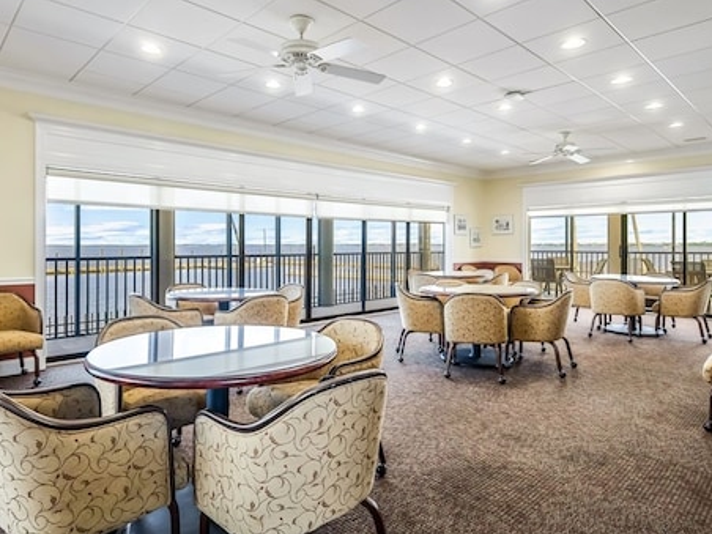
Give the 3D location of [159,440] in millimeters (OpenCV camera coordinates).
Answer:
(-714, 626, 1771)

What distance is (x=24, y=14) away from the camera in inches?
130

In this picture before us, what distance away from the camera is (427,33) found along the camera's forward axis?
3.68 m

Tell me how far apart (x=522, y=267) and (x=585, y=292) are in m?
2.83

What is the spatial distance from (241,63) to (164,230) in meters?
2.88

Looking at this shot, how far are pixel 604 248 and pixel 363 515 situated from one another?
913 centimetres

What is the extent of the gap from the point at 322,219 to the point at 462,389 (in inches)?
173

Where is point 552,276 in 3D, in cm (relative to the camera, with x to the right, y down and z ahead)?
(405, 18, 1025)

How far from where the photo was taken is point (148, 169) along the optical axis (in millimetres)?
5519

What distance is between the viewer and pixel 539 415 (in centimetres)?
370

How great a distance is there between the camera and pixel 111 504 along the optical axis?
166 cm

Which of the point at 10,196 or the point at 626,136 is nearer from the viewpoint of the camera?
the point at 10,196

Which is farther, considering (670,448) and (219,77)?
(219,77)

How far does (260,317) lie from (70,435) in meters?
2.63

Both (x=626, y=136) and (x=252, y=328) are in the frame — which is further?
(x=626, y=136)

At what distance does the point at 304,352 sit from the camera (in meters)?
2.31

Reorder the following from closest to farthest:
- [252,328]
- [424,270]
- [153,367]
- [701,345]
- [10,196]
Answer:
1. [153,367]
2. [252,328]
3. [10,196]
4. [701,345]
5. [424,270]

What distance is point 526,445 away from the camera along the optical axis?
3149mm

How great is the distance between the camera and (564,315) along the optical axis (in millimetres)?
4857

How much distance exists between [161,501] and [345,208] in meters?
6.37

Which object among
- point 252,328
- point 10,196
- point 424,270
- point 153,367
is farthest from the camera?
point 424,270

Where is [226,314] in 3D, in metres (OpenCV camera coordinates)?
(-1.07, 0.38, 3.99)

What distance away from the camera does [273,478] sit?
162cm
